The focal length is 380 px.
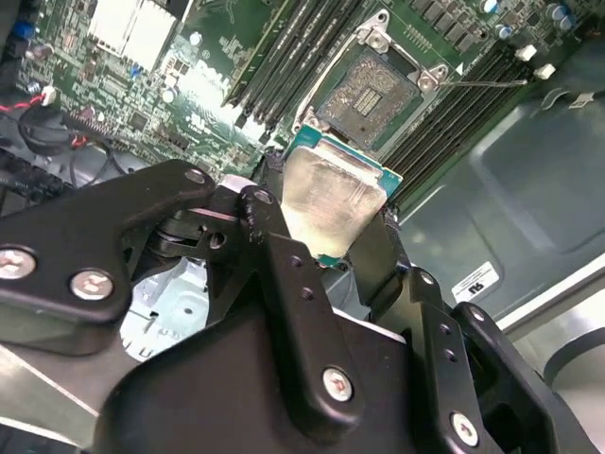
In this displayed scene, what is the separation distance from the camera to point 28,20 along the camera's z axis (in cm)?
24.2

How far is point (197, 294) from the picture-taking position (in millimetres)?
276

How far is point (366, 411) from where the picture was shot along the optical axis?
0.224ft

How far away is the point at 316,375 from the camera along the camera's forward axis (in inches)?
2.40

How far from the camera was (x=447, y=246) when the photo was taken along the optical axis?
26.4cm

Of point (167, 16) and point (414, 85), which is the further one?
point (414, 85)

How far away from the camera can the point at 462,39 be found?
24.7 cm

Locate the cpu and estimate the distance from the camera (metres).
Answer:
(336, 194), 0.144 metres

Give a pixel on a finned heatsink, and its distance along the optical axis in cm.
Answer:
[137, 28], 24.1 cm

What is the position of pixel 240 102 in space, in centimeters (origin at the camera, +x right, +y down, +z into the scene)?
(-4.4, -8.9, 27.3)

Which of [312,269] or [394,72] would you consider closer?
[312,269]

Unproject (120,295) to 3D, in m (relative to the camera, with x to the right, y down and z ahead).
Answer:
(-0.030, 0.012, 0.062)

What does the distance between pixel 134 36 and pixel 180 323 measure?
0.208 meters

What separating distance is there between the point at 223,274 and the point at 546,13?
10.57 inches

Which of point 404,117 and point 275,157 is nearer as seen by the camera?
point 275,157

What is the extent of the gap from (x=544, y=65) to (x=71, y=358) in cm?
29.6

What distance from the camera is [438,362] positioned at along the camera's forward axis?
80 mm

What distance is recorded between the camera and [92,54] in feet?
0.843

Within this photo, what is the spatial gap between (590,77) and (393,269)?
0.697ft
